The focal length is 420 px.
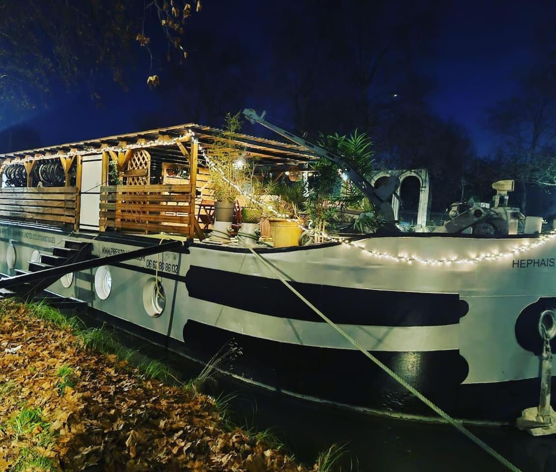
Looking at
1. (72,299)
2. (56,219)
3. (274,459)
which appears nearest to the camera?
(274,459)

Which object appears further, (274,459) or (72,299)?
(72,299)

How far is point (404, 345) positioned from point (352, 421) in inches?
46.0

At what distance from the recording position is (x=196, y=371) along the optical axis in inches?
269

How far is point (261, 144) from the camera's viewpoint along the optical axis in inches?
342

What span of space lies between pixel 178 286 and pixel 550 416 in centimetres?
570

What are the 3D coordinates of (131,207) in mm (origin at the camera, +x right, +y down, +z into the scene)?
(-3168, -611, 9016)

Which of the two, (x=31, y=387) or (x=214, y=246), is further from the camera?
(x=214, y=246)

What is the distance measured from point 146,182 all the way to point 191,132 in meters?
3.32

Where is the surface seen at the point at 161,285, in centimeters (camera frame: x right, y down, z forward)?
(-222, 94, 793)

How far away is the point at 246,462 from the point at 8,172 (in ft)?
62.4

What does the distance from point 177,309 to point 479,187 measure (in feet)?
93.5

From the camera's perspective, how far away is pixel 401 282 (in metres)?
5.22

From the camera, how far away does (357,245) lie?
5352 millimetres

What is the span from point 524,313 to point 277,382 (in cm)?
337

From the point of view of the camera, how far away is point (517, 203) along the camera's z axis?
28.5m

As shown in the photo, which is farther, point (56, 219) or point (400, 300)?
point (56, 219)

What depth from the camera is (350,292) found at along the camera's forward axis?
5.39 metres

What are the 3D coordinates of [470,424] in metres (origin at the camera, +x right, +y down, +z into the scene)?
(2.44, 2.38, 5.27)

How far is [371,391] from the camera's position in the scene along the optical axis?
17.6 feet

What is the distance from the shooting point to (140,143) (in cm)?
895

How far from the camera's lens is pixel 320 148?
6.73 metres

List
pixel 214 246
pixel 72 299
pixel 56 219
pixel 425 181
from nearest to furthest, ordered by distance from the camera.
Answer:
pixel 214 246 < pixel 72 299 < pixel 56 219 < pixel 425 181
